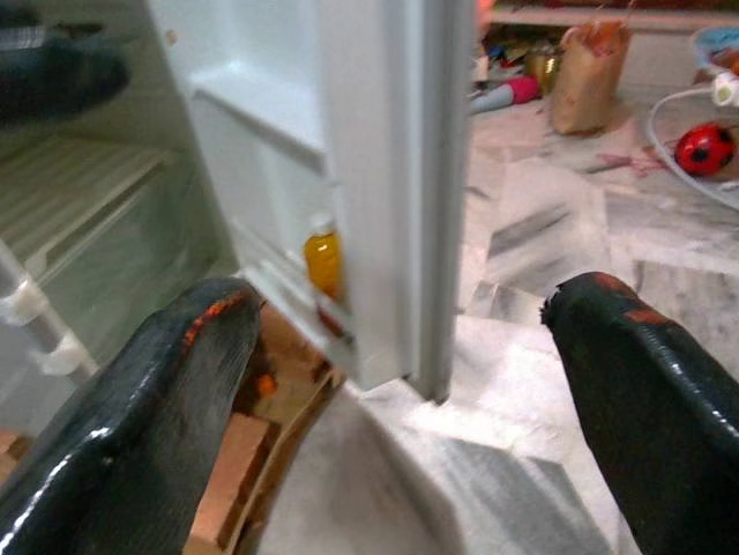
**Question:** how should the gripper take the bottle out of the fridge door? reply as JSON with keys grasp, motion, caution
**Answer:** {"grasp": "close gently around the body of the bottle", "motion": "lift it straight up past the shelf rail before pulling it away", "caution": "keep it upright and don't knock the door"}

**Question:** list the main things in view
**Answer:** An open fridge with its door, a bottle in the door shelf, a brown paper bag, a round spotted object, a white hose or cable, some bricks, and two black gripper fingers.

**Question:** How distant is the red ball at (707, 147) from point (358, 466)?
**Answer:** 135.2 centimeters

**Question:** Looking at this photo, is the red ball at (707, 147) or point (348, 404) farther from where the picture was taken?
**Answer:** the red ball at (707, 147)

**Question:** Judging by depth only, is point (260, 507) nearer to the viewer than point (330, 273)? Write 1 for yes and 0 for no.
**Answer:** 0

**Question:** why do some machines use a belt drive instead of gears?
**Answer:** Belts run quietly, absorb shock and can link shafts that are far apart without needing lubrication.

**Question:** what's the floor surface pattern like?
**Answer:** The floor is pale and marble-like, with grey streaks and patches.

